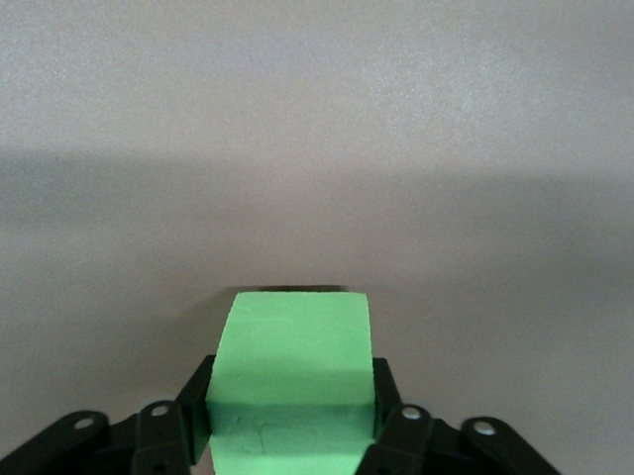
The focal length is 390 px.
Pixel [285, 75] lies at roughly 0.161 meters from the camera.
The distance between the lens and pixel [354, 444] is 0.132 meters.
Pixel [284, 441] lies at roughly 0.132 meters from the camera.
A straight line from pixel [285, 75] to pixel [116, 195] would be 0.090 meters long.
